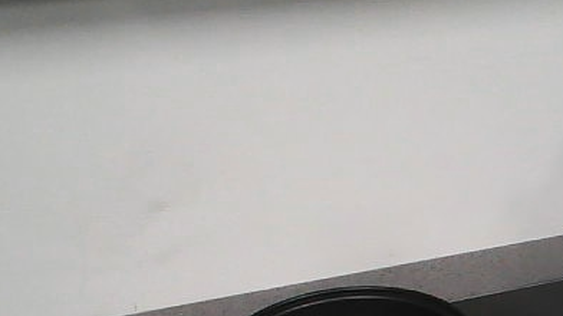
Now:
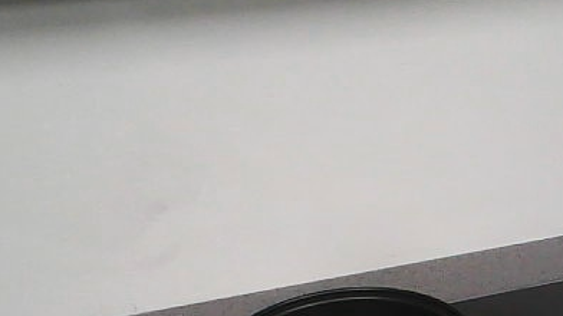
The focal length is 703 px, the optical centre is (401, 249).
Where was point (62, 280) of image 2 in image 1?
[62, 279]
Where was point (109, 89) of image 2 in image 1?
[110, 88]
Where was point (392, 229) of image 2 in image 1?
[393, 228]
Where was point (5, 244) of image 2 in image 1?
[4, 243]
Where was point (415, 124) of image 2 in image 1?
[416, 123]
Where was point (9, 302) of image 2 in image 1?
[9, 301]
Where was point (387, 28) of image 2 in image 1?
[388, 26]
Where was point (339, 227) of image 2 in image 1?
[340, 226]
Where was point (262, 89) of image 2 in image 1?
[262, 88]
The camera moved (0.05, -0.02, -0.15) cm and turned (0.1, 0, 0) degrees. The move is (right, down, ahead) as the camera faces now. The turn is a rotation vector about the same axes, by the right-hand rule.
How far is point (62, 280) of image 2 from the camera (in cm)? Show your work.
In image 1: (62, 279)
Lens distortion: small
With the camera's turn undone = (62, 279) rotated by (-0.1, 0, 0) degrees = (62, 280)
Shift in x = 62 − 62 = 0 px, too small to triangulate
Depth by eye ≈ 64.6 cm
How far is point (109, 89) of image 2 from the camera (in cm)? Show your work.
In image 1: (110, 88)
Lens distortion: small
With the camera's turn undone = (110, 88) rotated by (-0.1, 0, 0) degrees = (110, 89)
Shift in x = 110 − 109 = 1 px, too small to triangulate
Depth by eye ≈ 58.5 cm
